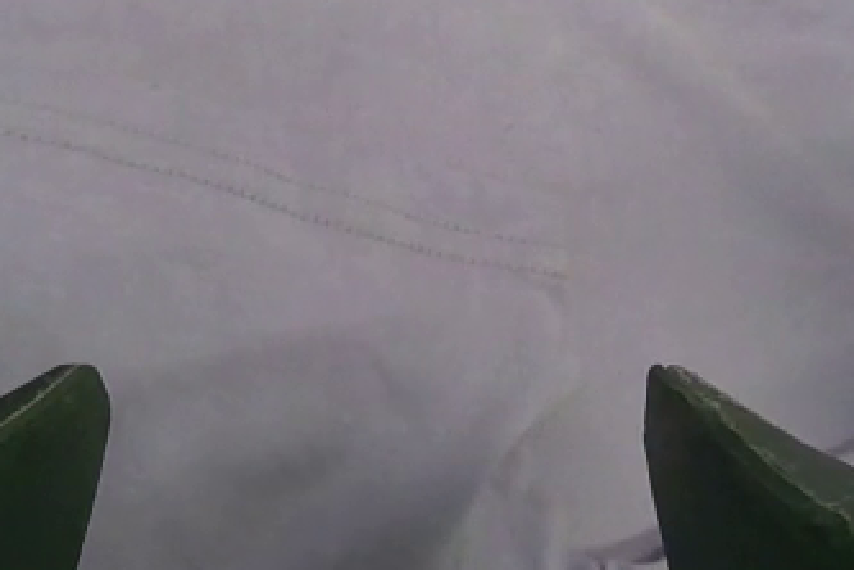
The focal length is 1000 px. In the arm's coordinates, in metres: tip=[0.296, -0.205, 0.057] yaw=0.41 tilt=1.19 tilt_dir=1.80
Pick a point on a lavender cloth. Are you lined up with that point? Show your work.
Lavender cloth: pixel (373, 26)
Spot straight below the gripper: (279, 423)
Gap right in the picture ≈ 0.016 m
Gap up in the picture ≈ 0.086 m
Picture right, in the arm's axes = (cos(yaw), sin(yaw)) = (cos(0.41), sin(0.41)) = (0.917, 0.399)
Picture up, in the arm's axes = (-sin(yaw), cos(yaw)) = (-0.399, 0.917)
Move = gap right × picture right + gap up × picture up = 0.016 × (0.917, 0.399) + 0.086 × (-0.399, 0.917) = (-0.020, 0.085) m
Goal = tip + move = (0.296, -0.205) + (-0.020, 0.085) = (0.276, -0.120) m
Length of the move = √((-0.020)² + 0.085²) = 0.087 m
Lined up (within 0.02 m)? 0.087 ≥ 0.02, so no
